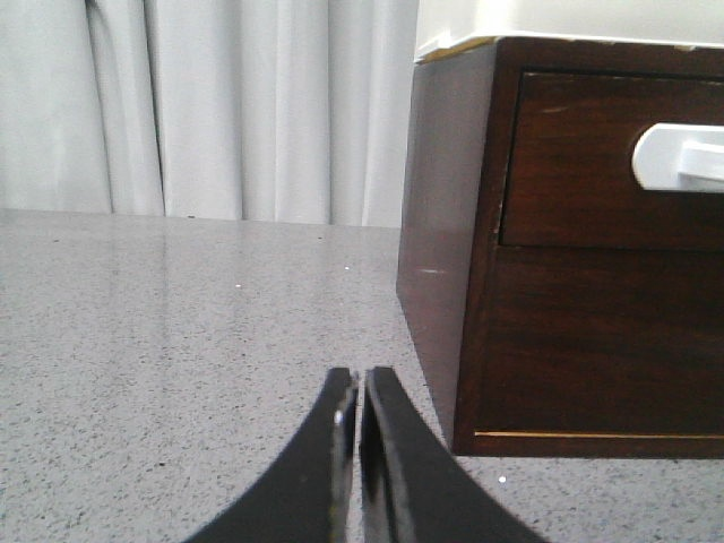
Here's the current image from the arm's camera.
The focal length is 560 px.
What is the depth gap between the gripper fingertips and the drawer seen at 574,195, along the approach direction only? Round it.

15 centimeters more.

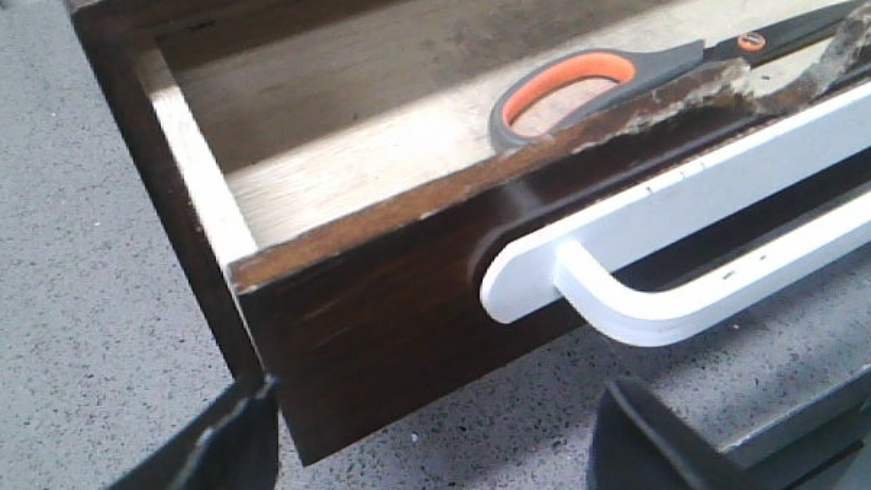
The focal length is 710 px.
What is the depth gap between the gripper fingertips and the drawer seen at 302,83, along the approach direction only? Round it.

22 centimeters more.

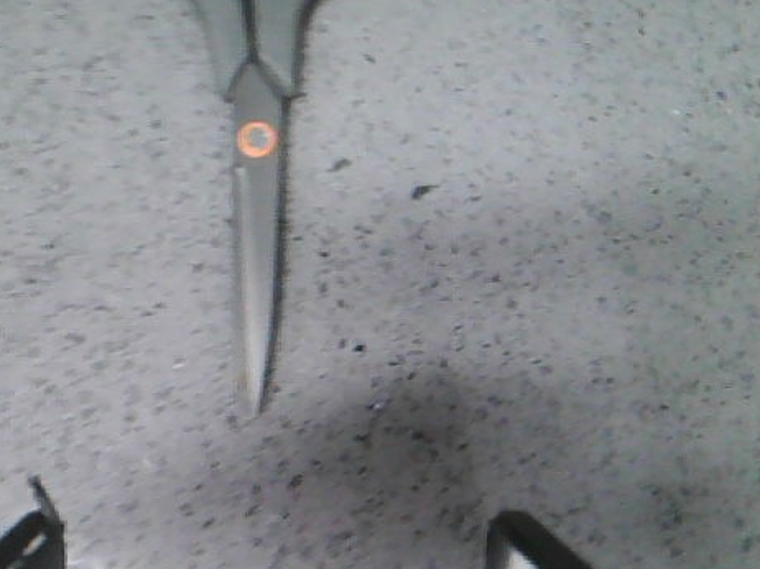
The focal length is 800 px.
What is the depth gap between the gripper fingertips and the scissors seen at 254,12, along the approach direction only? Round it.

17 centimeters more.

